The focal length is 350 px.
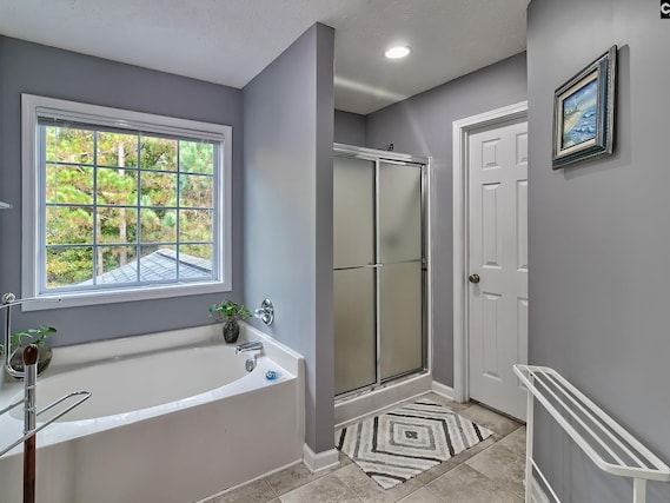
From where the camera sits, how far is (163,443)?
5.25ft

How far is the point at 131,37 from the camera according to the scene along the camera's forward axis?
1.99 metres

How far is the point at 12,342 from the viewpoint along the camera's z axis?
1.92 m

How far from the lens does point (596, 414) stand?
1.23 metres

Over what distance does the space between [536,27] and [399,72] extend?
0.99 metres

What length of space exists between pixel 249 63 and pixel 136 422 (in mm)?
2182

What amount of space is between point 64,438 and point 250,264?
1.50m

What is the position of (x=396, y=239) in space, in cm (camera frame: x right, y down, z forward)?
(47, -9, 275)

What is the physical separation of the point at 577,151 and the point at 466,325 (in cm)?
166

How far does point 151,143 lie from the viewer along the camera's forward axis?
97.7 inches

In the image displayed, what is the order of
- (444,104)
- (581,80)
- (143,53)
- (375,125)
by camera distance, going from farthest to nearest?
(375,125) → (444,104) → (143,53) → (581,80)

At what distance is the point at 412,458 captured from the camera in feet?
6.73

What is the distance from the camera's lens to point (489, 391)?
2614 mm

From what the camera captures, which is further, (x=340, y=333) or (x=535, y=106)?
(x=340, y=333)

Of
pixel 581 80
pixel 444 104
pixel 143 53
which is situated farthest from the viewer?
pixel 444 104

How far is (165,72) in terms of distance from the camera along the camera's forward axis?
2423 mm

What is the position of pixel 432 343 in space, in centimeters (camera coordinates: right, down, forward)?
(78, 74, 289)

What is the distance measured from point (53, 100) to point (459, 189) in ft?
8.96

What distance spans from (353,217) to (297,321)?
0.85 m

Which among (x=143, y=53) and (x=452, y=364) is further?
(x=452, y=364)

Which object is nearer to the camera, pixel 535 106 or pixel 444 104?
pixel 535 106

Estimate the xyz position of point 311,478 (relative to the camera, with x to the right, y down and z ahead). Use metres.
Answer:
(-0.13, 1.20, 1.87)

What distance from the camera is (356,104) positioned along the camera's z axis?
3170 millimetres
